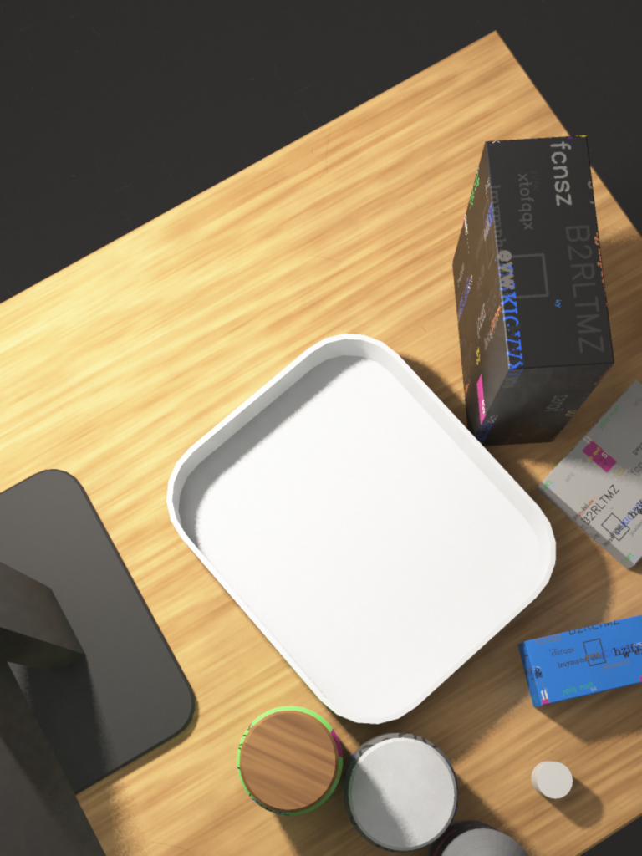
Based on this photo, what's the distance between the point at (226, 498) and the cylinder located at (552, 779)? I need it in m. 0.307
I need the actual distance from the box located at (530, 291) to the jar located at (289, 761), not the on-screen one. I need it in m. 0.317
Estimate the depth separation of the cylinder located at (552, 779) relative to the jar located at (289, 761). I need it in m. 0.118
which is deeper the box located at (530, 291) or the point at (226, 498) point at (226, 498)
